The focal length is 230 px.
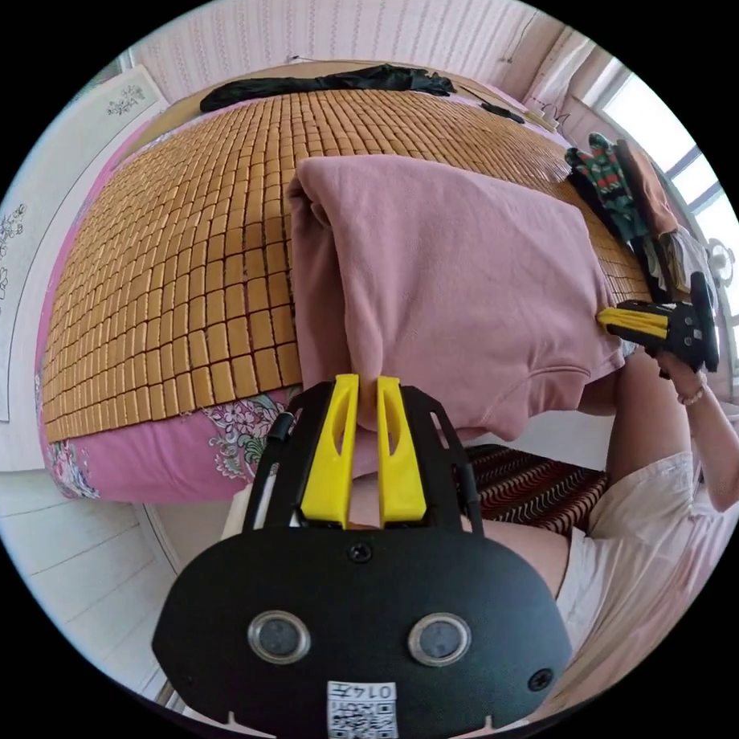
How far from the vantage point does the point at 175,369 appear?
19.2cm

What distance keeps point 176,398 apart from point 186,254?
18.3 cm

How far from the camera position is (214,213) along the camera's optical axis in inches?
8.97

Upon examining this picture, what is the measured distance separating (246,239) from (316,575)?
0.997 ft

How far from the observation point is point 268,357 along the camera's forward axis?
20.5 cm

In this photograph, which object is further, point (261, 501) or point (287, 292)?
point (287, 292)

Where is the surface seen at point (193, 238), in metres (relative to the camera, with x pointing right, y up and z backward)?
(-0.233, 0.177, -0.218)

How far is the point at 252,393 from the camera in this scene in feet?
0.65

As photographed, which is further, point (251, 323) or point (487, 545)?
point (251, 323)

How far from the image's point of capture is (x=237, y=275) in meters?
0.21

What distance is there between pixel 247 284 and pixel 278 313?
0.173 ft

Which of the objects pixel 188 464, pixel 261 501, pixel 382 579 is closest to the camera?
pixel 382 579

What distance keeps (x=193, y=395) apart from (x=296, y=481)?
20.1 centimetres

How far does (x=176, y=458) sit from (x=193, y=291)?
18.9 centimetres

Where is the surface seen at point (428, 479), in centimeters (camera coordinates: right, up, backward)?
(2.0, -3.6, -6.8)

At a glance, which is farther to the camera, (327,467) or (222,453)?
(222,453)

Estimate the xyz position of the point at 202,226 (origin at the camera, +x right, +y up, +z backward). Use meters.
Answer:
(-0.224, 0.195, -0.220)

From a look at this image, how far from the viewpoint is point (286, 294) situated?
0.22 m

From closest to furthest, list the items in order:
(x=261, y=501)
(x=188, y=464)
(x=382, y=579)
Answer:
(x=382, y=579), (x=261, y=501), (x=188, y=464)

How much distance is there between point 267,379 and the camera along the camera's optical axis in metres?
0.20

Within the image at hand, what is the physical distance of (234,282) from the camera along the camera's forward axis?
213 millimetres

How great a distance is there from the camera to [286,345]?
20.9 cm

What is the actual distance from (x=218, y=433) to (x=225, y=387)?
1.87 inches
